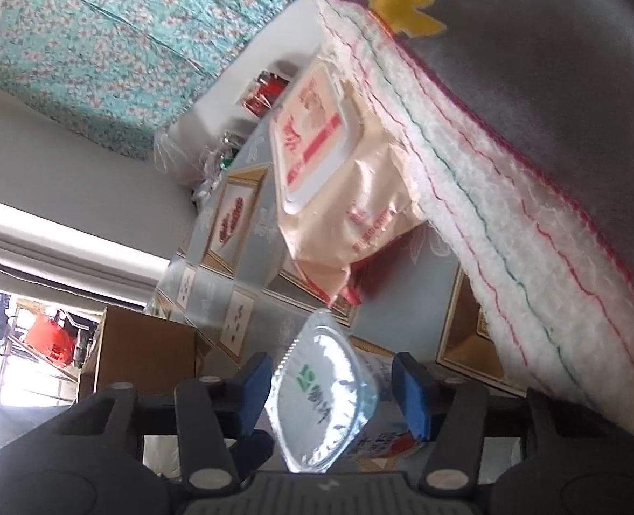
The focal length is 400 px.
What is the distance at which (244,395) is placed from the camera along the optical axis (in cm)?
9.4

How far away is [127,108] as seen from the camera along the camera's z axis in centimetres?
158.7

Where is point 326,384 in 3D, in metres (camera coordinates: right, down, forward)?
(0.003, 0.042, 0.129)

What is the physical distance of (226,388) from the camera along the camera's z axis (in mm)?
93

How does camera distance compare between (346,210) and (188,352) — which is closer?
(346,210)

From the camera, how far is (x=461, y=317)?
0.182 metres

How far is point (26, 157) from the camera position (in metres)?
1.578

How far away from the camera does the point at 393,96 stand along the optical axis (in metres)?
0.172

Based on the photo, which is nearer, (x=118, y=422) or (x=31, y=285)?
(x=118, y=422)

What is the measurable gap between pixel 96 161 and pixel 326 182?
2045 mm

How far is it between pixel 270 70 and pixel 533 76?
1622 millimetres

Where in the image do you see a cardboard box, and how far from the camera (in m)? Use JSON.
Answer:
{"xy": [146, 354], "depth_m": 0.434}

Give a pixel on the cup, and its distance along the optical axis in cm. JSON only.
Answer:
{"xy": [329, 408], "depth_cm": 12.4}

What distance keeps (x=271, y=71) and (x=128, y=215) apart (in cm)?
96.3

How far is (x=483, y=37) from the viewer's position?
16.7 centimetres

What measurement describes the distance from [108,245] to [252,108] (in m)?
0.918

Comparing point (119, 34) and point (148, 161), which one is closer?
point (119, 34)

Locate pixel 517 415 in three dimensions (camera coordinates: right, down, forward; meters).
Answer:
(0.045, 0.035, 0.077)

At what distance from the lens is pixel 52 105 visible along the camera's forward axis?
5.260 feet
